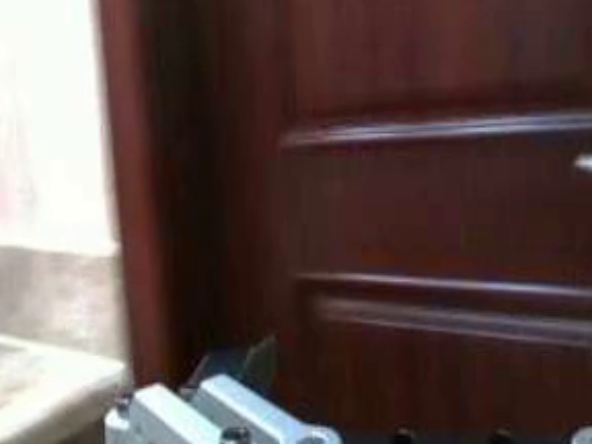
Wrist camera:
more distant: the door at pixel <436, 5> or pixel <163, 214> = pixel <163, 214>
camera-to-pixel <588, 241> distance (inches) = 24.4
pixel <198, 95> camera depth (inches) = 35.3
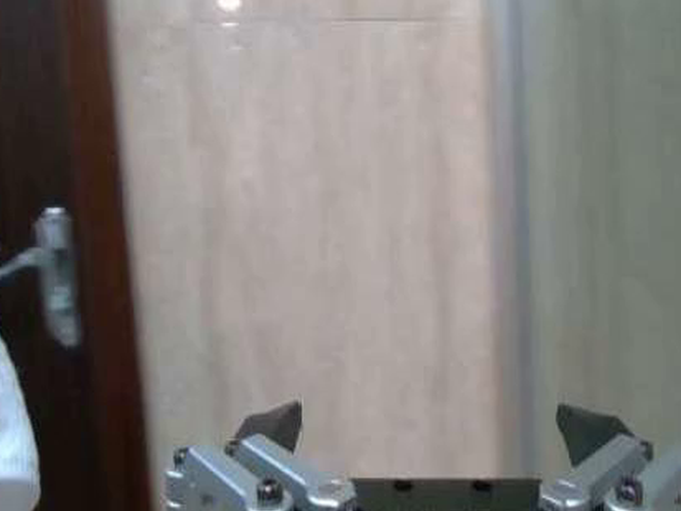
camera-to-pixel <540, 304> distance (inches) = 27.9
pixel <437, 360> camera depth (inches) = 29.4
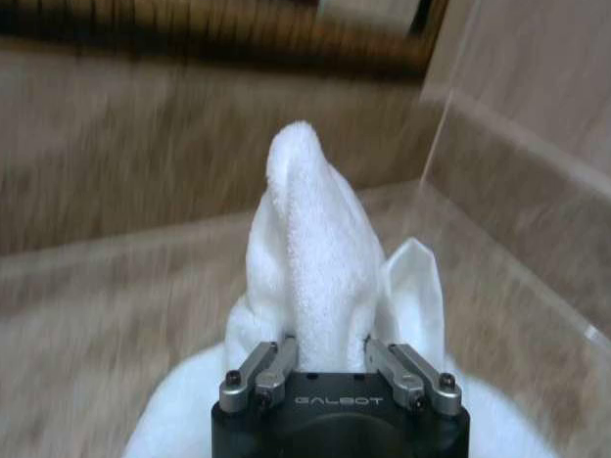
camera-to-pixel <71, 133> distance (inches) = 8.6
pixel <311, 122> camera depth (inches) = 13.0
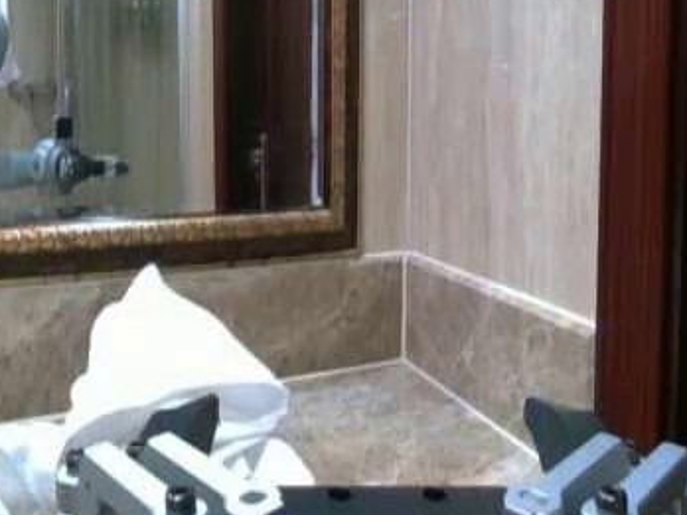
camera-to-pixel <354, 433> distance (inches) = 28.1
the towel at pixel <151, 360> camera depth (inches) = 21.9
